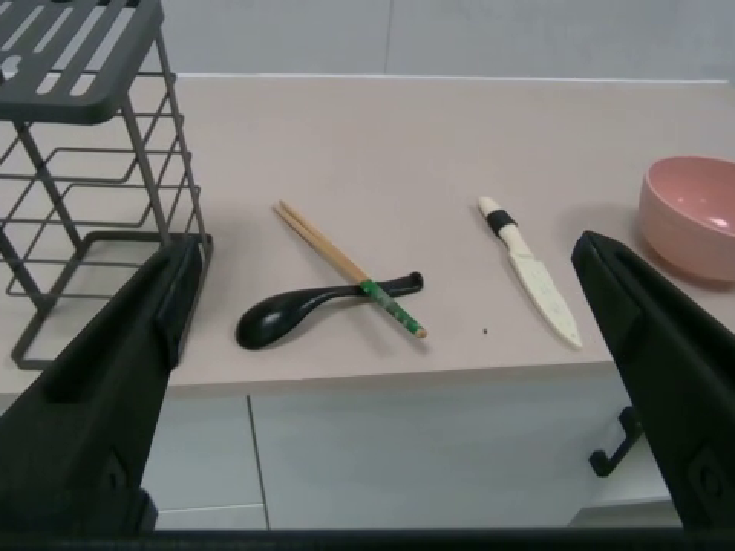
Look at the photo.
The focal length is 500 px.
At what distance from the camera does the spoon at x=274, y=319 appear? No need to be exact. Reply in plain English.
The camera is 15 inches from the spoon at x=274, y=319.
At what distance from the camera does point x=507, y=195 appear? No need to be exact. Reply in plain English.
The camera is 23 inches from point x=507, y=195.
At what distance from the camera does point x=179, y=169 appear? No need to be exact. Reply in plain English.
The camera is 23 inches from point x=179, y=169.
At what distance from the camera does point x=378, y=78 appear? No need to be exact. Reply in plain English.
The camera is 33 inches from point x=378, y=78.
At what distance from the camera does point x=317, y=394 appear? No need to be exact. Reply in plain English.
The camera is 14 inches from point x=317, y=394.
